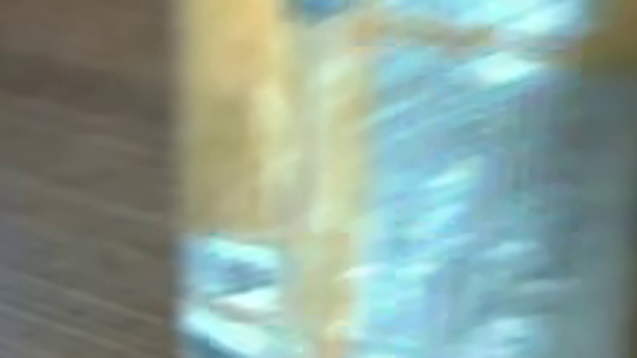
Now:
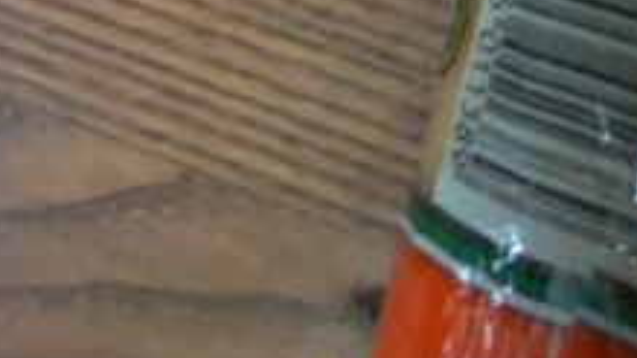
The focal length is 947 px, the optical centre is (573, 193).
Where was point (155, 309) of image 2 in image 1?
out of view
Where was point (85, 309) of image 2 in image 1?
out of view
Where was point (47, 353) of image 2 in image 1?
out of view
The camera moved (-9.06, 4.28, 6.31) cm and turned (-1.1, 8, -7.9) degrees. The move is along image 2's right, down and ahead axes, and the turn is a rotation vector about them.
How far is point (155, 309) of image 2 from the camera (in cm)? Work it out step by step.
In image 1: out of view, so can't triangulate
Depth ≈ 14.3 cm
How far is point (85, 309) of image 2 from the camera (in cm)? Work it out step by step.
In image 1: out of view, so can't triangulate
Depth ≈ 14.6 cm
